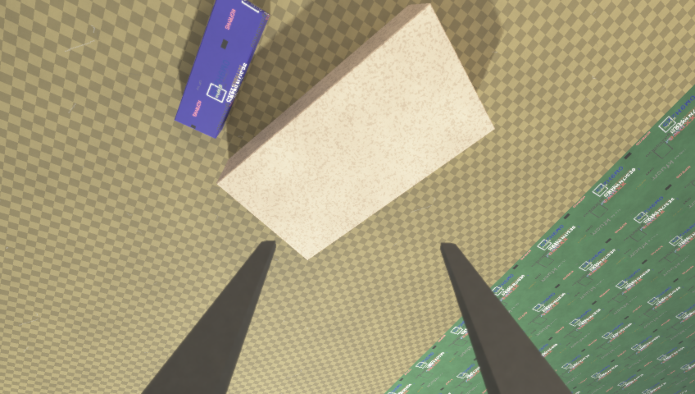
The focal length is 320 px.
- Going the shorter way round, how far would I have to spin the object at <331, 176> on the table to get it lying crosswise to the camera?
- About 38 deg
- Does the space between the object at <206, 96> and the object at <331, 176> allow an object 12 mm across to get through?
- Yes
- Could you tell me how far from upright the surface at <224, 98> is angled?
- About 90 deg
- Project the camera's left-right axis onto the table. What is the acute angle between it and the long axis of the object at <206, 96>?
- About 59 deg
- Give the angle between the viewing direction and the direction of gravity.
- About 31 deg
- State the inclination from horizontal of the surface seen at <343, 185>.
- About 0 deg
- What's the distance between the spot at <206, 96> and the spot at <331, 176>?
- About 125 mm
